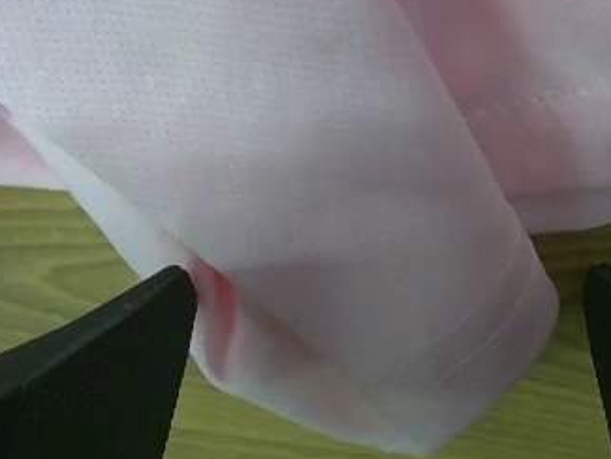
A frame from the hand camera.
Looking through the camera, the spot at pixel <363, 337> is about 135 mm away.
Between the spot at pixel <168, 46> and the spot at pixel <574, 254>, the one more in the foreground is the spot at pixel <168, 46>.
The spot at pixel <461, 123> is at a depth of 117 mm.
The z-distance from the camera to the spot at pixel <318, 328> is 137 mm.
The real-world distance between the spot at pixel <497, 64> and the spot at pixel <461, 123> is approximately 15 mm.
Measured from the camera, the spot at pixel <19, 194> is 204 mm away.
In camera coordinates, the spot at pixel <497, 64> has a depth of 122 mm.
